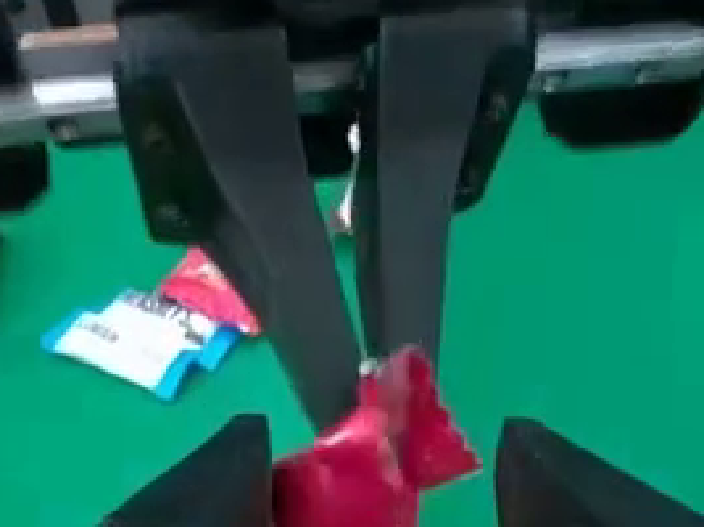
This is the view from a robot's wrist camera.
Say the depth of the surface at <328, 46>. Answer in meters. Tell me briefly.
The distance between the lens and the surface at <328, 46> is 0.168 meters.

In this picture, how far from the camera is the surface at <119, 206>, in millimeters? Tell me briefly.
From the lens, the surface at <119, 206> is about 588 millimeters away.

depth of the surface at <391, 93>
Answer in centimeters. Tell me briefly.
The depth of the surface at <391, 93> is 15.1 centimeters.

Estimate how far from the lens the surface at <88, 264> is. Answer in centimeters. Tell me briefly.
The camera sees the surface at <88, 264> at a depth of 54.4 centimeters.

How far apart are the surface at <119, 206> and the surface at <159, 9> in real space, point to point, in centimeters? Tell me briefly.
From the surface at <119, 206> to the surface at <159, 9> it is 45.2 centimeters.

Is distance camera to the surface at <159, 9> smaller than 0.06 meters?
no

